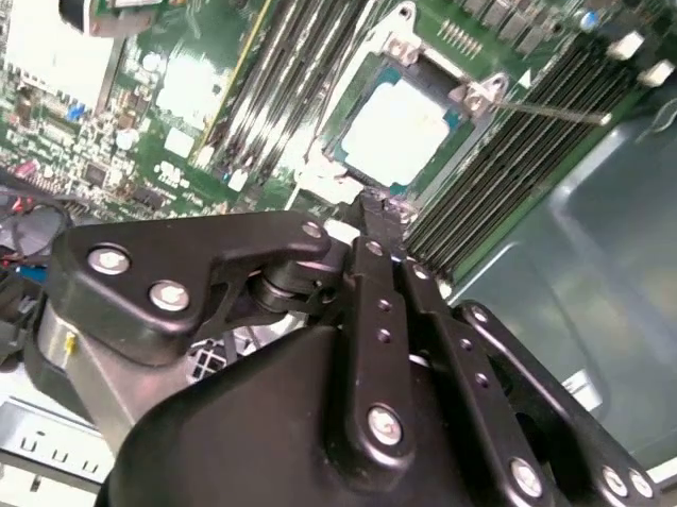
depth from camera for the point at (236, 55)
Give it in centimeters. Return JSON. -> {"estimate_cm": 20.3}
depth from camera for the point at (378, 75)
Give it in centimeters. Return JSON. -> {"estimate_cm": 20.3}
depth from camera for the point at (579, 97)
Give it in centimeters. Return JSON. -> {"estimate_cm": 20.2}
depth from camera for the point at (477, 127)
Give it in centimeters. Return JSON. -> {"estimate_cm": 21.3}
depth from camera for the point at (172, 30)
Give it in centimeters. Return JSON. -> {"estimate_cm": 19.8}
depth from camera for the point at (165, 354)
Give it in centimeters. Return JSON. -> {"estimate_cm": 6.9}
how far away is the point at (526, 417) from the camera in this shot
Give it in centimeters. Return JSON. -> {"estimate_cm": 10.2}
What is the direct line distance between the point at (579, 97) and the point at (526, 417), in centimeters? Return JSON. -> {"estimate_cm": 16.8}
